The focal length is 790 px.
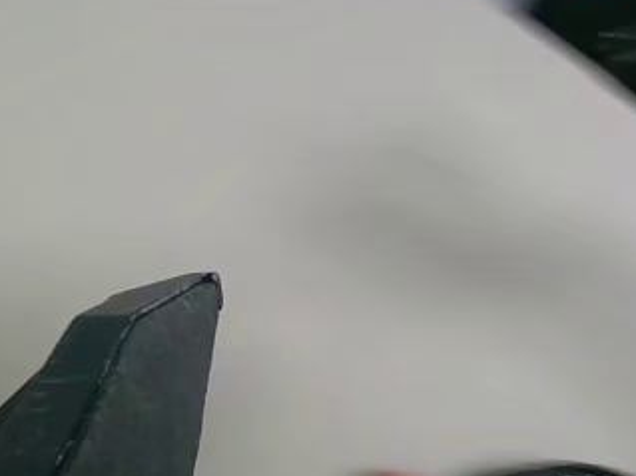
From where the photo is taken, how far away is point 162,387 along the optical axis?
0.086 meters

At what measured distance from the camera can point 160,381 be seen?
0.085 metres

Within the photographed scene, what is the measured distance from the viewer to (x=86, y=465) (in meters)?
0.068

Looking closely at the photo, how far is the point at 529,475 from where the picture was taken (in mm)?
267
